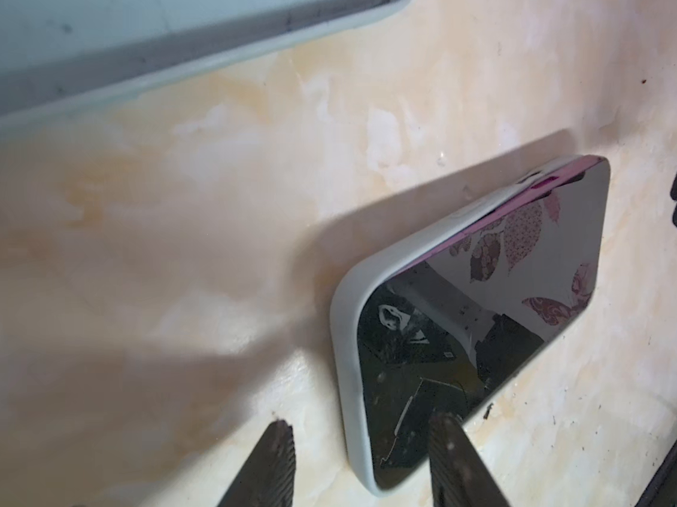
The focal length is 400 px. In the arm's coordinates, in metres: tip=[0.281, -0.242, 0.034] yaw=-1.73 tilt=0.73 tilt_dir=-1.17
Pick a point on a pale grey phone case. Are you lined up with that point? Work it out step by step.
Pale grey phone case: pixel (348, 310)
Where the gripper would land if lowered vertically: (303, 402)
Gap right in the image ≈ 0.008 m
Gap up in the image ≈ 0.027 m
Image right, in the arm's axes = (cos(yaw), sin(yaw)) = (cos(-1.73), sin(-1.73)) = (-0.159, -0.987)
Image up, in the arm's axes = (-sin(yaw), cos(yaw)) = (0.987, -0.159)
Move = gap right × image right + gap up × image up = 0.008 × (-0.159, -0.987) + 0.027 × (0.987, -0.159) = (0.025, -0.012) m
Target = tip + move = (0.281, -0.242) + (0.025, -0.012) = (0.306, -0.254) m
Distance to move = √(0.025² + (-0.012)²) = 0.028 m
Lined up (within 0.02 m)? 0.028 ≥ 0.02, so no
